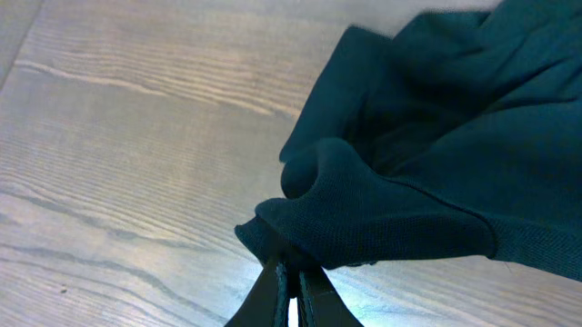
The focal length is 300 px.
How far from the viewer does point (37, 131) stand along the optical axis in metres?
0.440

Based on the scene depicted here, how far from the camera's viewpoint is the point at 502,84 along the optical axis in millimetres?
322

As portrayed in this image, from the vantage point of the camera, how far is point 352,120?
0.338 m

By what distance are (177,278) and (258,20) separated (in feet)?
1.176

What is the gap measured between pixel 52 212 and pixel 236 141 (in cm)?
28.1

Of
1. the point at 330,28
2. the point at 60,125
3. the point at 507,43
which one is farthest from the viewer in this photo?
the point at 60,125

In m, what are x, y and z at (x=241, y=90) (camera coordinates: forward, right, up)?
(0.396, -0.069, 0.099)

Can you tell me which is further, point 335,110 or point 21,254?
point 21,254

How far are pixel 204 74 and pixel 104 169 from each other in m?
0.191

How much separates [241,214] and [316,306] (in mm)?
309

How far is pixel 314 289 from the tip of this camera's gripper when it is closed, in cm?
2.9

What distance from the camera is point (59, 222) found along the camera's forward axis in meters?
0.401

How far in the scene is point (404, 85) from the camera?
34.3 centimetres

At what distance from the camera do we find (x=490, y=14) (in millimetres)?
356

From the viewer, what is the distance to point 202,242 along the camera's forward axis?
36.1cm

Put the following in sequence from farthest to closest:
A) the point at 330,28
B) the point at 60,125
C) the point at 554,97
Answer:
the point at 60,125, the point at 330,28, the point at 554,97

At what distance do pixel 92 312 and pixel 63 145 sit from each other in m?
0.236

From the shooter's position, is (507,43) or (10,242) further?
(10,242)

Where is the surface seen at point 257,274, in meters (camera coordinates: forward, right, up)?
(0.342, -0.041, -0.129)

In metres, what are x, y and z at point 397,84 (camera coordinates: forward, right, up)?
(0.344, 0.122, 0.092)

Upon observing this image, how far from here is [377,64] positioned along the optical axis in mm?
353

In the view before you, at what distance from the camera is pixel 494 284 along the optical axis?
0.983 feet

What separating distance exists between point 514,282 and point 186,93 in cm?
44.7

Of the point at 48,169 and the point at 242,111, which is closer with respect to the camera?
the point at 242,111

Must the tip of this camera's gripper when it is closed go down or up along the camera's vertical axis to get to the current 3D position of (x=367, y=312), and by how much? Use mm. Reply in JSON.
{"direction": "down", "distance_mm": 126}

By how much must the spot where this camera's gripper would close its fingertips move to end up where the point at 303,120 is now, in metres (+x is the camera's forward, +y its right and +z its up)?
(0.264, 0.013, 0.087)

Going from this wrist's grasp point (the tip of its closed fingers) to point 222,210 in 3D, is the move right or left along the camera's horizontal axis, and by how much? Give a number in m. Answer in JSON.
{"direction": "left", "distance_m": 0.087}
